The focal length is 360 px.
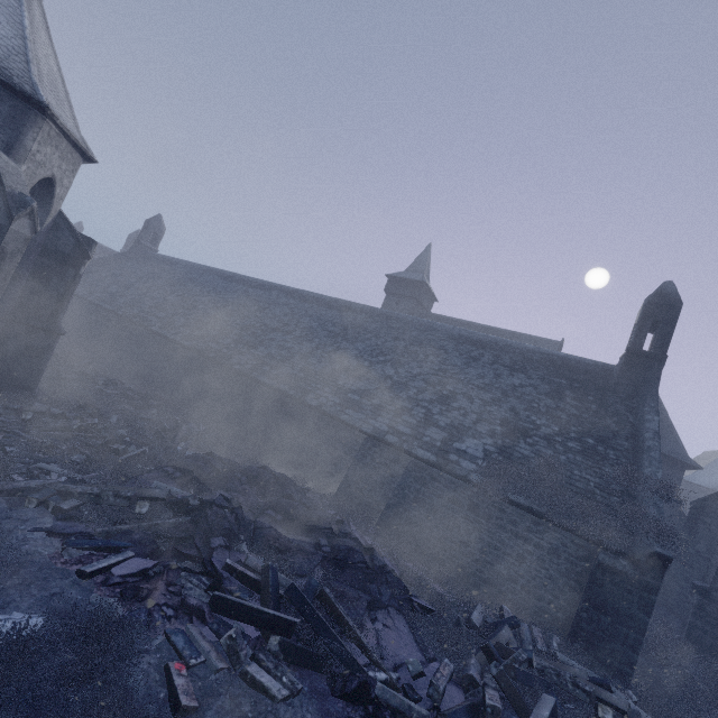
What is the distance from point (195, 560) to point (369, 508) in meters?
6.81

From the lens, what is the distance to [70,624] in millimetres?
4188

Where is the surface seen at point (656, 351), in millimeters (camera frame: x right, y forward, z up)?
(11830, 14258, 290)

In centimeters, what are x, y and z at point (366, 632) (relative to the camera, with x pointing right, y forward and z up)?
(13, 622, -473)

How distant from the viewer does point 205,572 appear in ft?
20.5

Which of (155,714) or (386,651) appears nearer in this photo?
(155,714)

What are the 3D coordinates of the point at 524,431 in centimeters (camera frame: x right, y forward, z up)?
(572, 1241, -250)

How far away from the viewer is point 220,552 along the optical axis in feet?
21.2

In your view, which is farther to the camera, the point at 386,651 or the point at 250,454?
the point at 250,454

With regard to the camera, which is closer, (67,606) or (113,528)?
(67,606)

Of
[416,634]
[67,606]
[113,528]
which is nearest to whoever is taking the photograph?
[67,606]

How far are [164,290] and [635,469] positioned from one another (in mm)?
28835

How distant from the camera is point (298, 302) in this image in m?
23.9

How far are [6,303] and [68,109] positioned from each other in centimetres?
586

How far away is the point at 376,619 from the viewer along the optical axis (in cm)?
662

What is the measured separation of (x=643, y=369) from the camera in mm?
14219

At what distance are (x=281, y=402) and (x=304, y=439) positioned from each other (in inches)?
80.6

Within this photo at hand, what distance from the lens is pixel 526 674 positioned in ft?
21.0

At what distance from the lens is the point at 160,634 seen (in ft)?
16.2

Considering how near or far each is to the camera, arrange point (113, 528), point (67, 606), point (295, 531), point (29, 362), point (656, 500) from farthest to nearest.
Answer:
point (29, 362), point (656, 500), point (295, 531), point (113, 528), point (67, 606)

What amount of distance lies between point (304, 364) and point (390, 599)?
36.4 ft

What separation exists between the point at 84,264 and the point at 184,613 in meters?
10.9

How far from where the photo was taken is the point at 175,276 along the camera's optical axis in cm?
2925
